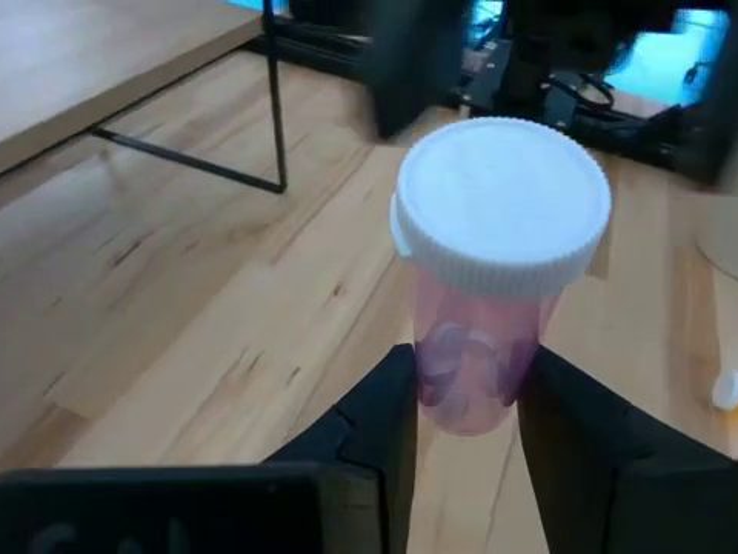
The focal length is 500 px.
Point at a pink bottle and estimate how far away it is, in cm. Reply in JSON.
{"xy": [501, 194], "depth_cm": 6.4}
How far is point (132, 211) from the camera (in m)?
0.40
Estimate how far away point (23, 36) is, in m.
0.27
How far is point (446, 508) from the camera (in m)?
0.27
